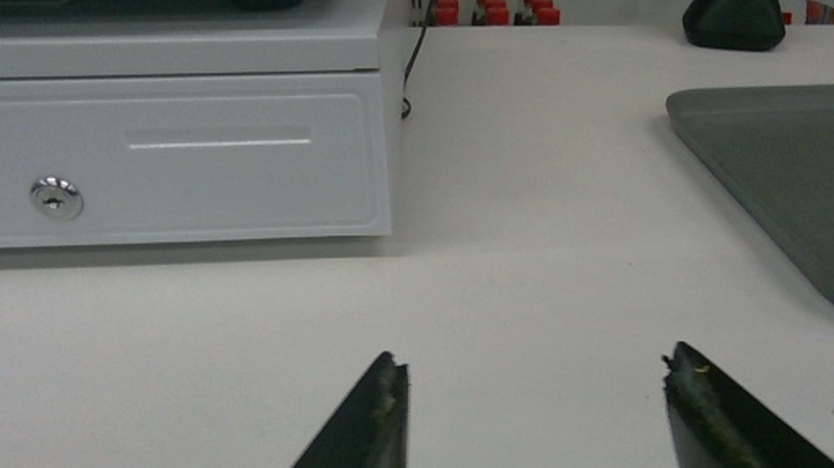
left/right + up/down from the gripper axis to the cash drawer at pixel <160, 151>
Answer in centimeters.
Left 14.2 centimeters, then down 4.9 centimeters.
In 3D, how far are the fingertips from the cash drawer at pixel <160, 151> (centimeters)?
23.9 centimeters.
